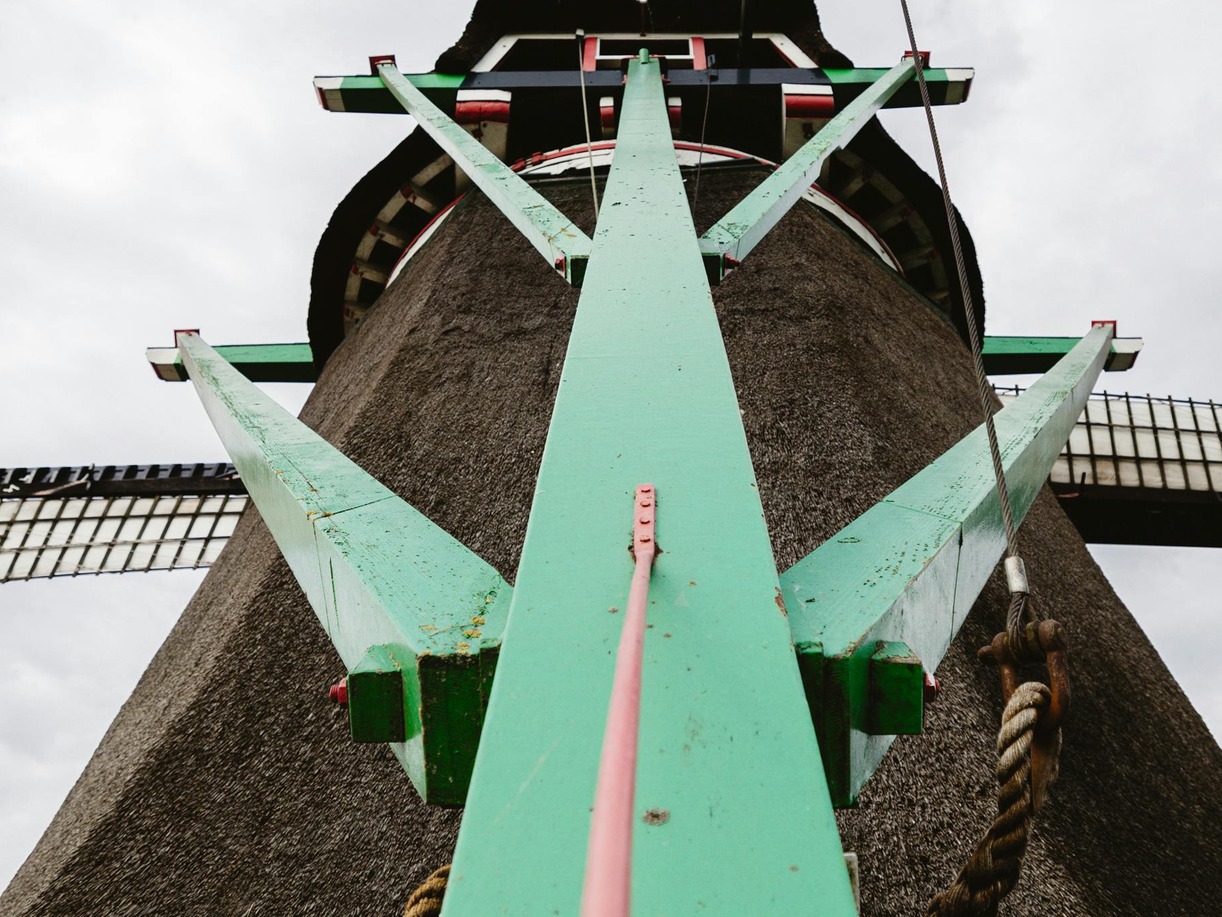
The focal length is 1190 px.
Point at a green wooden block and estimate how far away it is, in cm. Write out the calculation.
Position in the image: (450, 721)
Edges: (441, 803), (457, 658)
Size in pixels = √((457 - 441)² + (803 - 658)²) = 146 px
Real size ≈ 25.1 cm
Depth = focal length × real size / size in pixels = 1190 × 25.1 / 146 = 204.6 cm
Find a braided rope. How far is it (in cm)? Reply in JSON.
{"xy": [1008, 824], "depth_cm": 201.8}
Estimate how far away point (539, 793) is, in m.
1.798
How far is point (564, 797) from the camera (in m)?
1.787
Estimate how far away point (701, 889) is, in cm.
169.8
